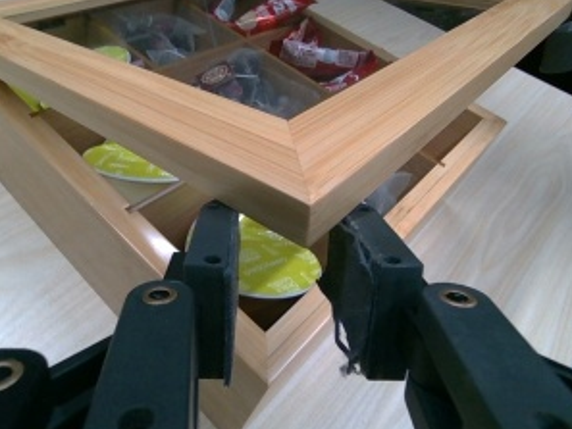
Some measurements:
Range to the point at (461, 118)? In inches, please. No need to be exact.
Roughly 11 in from the viewpoint.
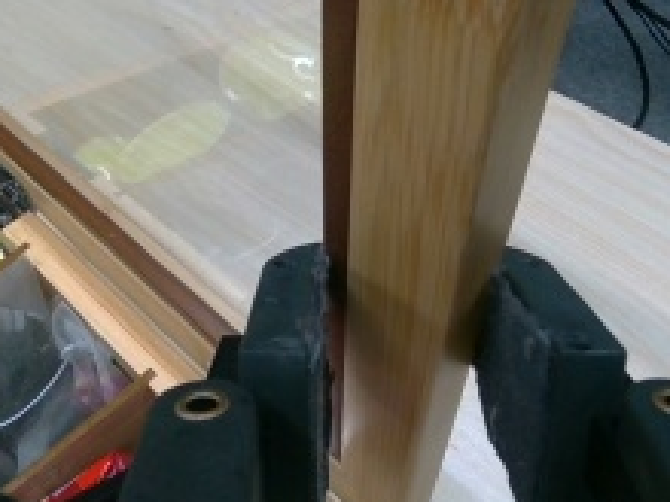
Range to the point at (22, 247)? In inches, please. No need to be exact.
Roughly 8 in from the viewpoint.
